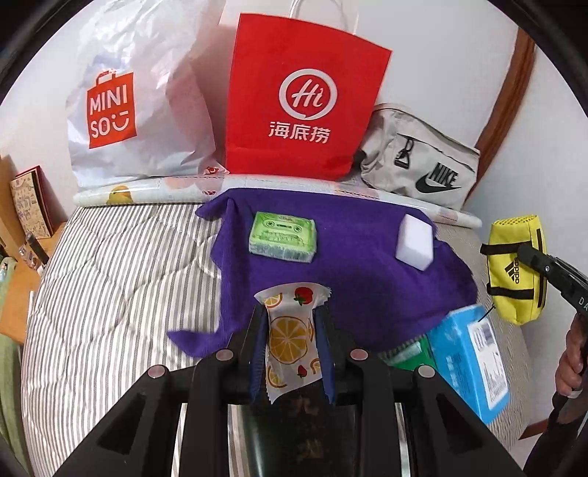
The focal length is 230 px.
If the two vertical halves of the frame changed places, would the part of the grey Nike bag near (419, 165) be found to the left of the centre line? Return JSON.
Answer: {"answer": "yes"}
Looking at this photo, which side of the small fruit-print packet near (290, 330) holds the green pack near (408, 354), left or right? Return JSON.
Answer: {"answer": "right"}
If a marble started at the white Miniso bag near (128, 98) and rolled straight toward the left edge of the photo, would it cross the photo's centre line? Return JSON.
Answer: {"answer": "no"}
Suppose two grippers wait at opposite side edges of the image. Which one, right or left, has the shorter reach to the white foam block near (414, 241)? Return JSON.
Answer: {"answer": "right"}
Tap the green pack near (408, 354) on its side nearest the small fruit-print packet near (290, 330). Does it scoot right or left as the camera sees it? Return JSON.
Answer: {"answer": "right"}
